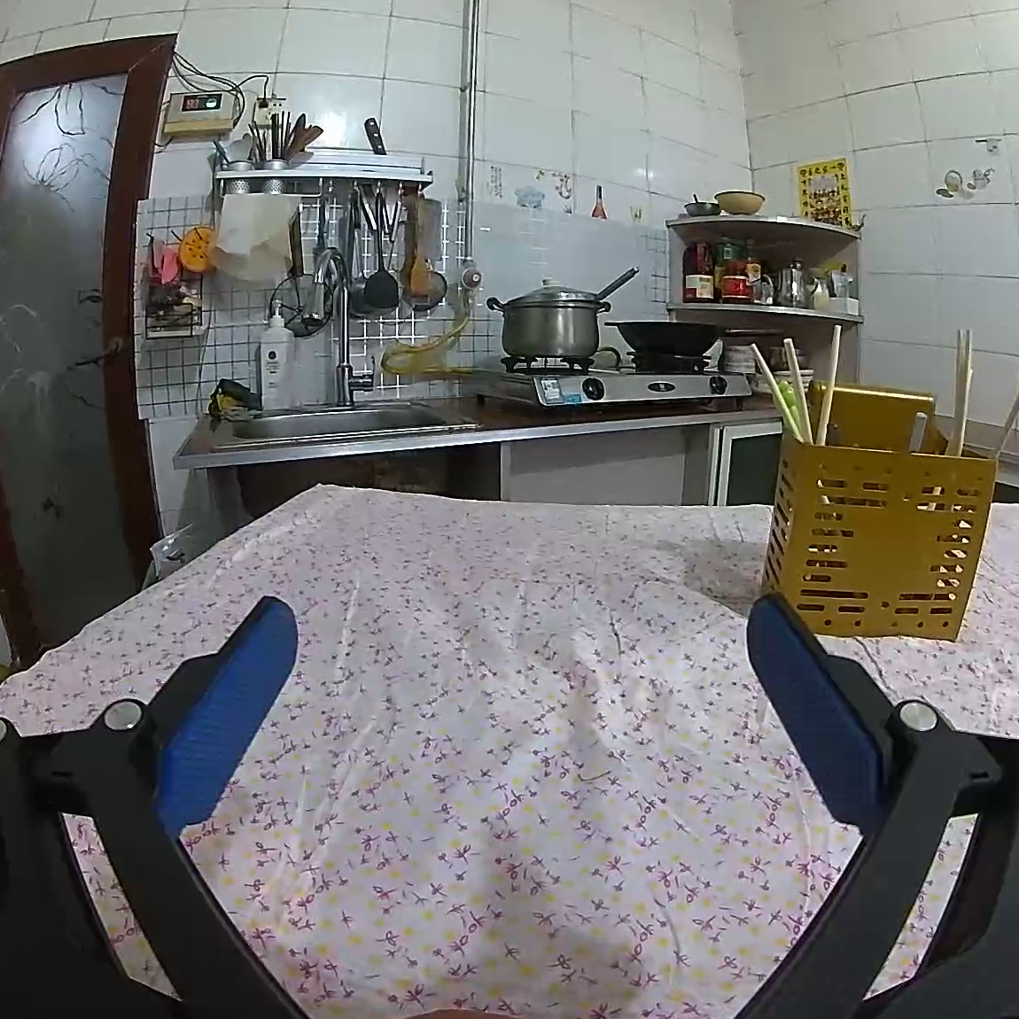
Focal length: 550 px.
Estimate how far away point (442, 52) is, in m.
1.400
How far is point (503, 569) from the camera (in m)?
0.429
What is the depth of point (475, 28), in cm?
140.0
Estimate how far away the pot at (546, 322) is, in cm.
133.8
